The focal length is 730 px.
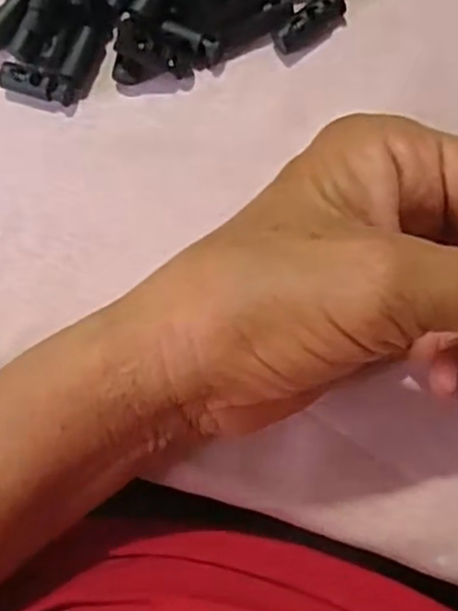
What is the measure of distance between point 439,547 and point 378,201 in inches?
4.51

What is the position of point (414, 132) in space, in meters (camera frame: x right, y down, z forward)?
(0.047, -0.044, 0.192)

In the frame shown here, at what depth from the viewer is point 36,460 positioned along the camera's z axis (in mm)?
195

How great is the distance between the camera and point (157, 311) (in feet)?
0.585

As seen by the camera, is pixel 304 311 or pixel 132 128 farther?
pixel 132 128

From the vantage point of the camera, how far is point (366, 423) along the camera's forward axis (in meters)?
0.234

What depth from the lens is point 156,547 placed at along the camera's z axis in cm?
24.7

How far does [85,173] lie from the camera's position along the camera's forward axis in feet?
0.817

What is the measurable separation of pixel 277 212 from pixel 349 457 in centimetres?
9.2

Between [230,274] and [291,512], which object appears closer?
[230,274]

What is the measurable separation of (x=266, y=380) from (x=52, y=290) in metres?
0.100

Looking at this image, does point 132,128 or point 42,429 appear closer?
point 42,429

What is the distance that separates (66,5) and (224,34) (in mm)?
53

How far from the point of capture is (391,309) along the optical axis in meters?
0.164

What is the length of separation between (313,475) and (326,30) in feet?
0.482

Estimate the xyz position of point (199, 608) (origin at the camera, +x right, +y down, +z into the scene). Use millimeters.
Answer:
(-9, 96, 226)

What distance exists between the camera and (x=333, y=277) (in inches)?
6.49

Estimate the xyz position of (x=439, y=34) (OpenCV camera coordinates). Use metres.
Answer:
(0.069, -0.089, 0.250)

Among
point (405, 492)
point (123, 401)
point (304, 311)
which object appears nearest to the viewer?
point (304, 311)

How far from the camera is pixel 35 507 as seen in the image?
207 millimetres

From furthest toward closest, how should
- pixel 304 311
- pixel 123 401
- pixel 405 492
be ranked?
pixel 405 492
pixel 123 401
pixel 304 311

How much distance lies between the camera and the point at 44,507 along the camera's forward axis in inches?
8.27

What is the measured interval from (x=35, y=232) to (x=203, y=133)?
0.217ft
